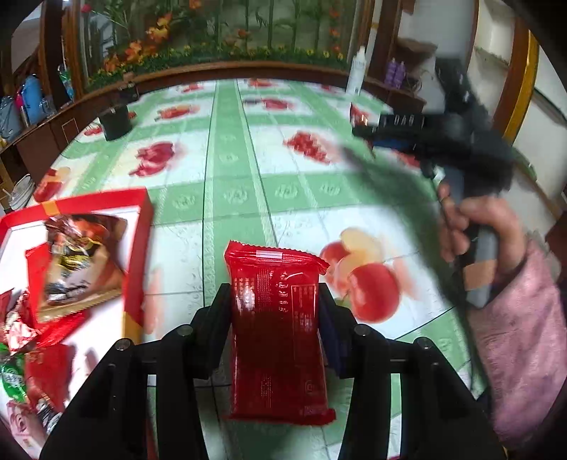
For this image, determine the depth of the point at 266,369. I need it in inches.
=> 3.5 in
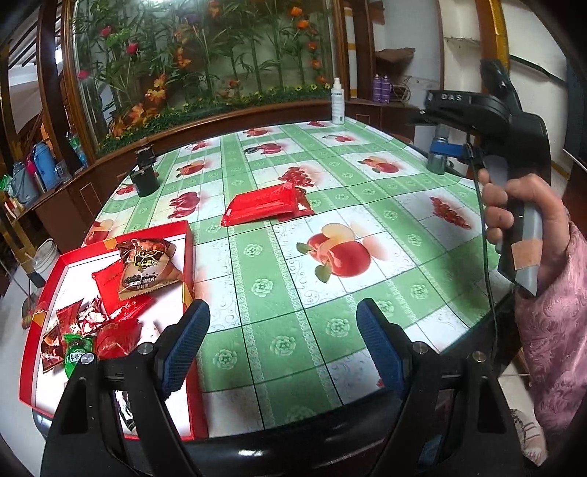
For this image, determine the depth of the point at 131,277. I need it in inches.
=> 7.8 in
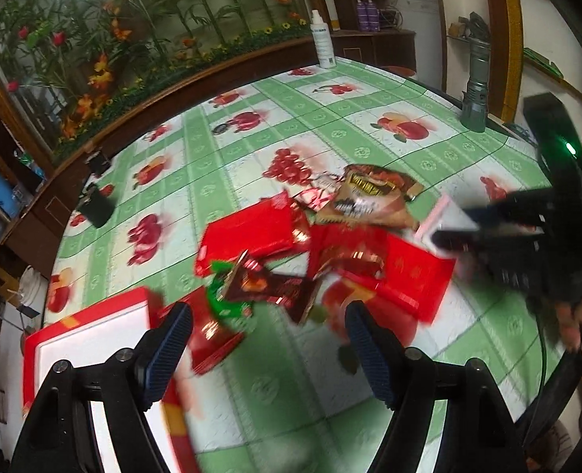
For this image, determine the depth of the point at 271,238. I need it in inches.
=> 8.1 in
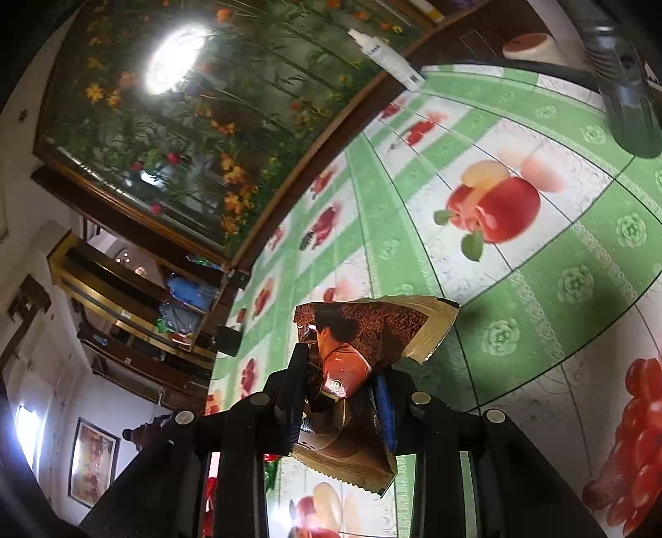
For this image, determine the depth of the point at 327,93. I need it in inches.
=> 38.6 in
